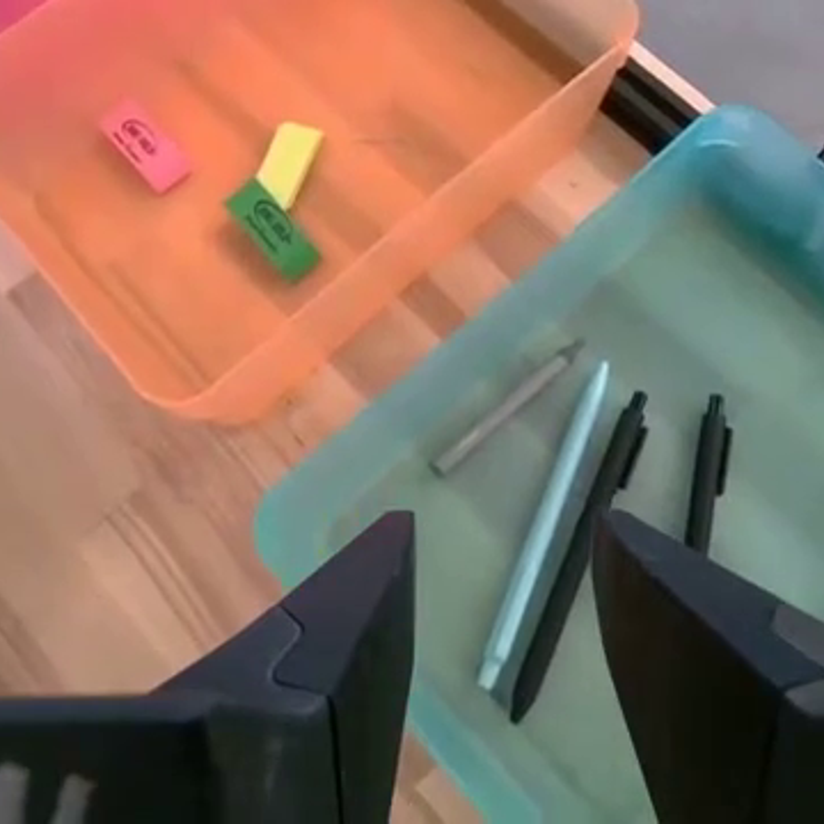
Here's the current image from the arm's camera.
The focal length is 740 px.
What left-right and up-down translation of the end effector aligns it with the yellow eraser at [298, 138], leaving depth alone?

left 8.2 centimeters, then up 5.5 centimeters

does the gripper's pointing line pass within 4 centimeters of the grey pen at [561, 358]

no

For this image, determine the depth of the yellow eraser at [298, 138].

about 36.1 centimeters

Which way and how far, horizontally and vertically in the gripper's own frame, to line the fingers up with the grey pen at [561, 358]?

right 4.2 centimeters, then down 3.7 centimeters

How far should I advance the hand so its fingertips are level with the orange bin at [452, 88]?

about 31.3 centimeters

